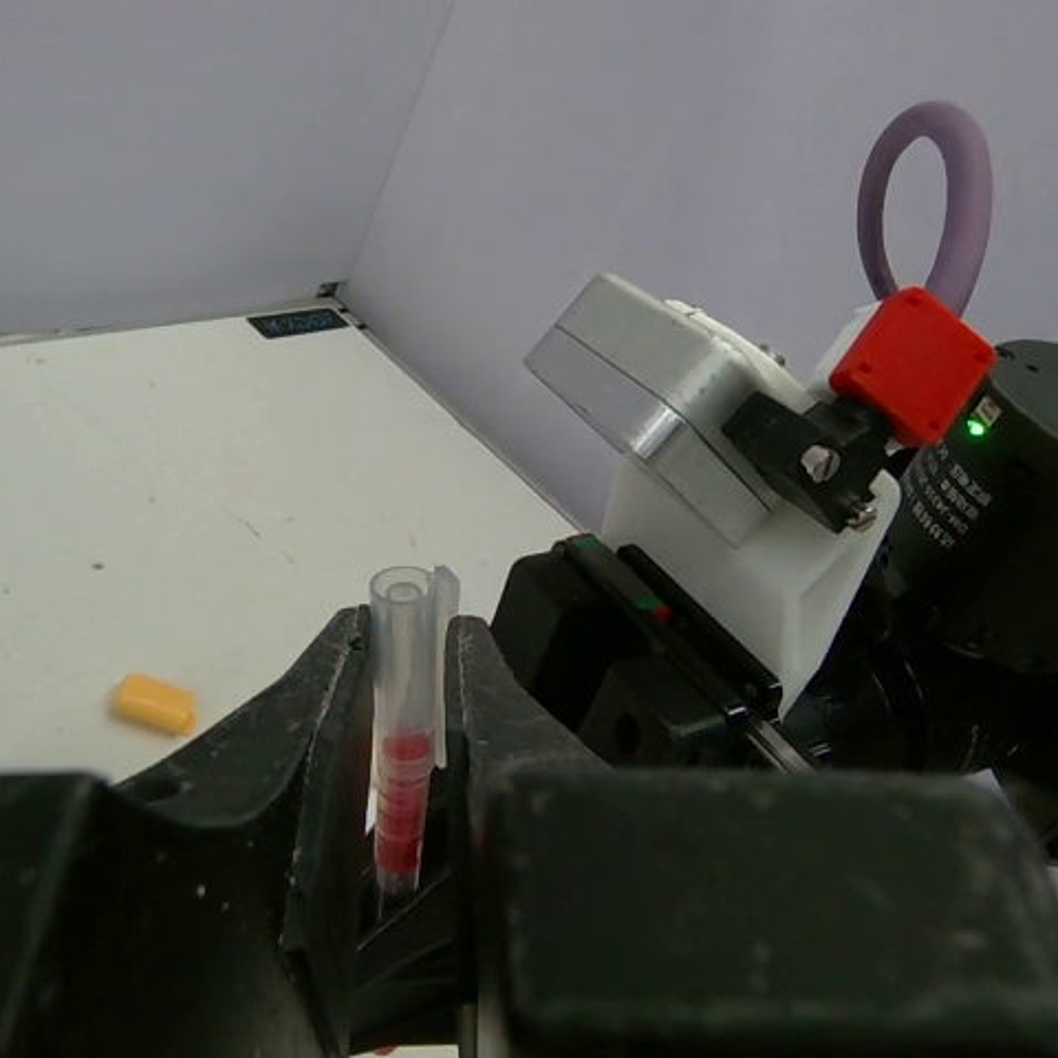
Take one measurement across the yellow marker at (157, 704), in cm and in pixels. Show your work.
Real span ≈ 4.3 cm
Endpoints: (117, 690), (194, 717)
Span in the image = √((194 - 117)² + (717 - 690)²) = 82 px
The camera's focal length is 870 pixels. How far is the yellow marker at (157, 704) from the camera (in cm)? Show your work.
Depth = focal length × real span / span in the image = 870 × 4.3 / 82 = 45.6 cm
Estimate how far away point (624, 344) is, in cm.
14.9
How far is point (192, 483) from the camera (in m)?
0.618
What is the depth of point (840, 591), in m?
0.154
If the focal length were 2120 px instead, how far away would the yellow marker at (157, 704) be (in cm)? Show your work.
Depth = focal length × real span / span in the image = 2120 × 4.3 / 82 = 111.2 cm
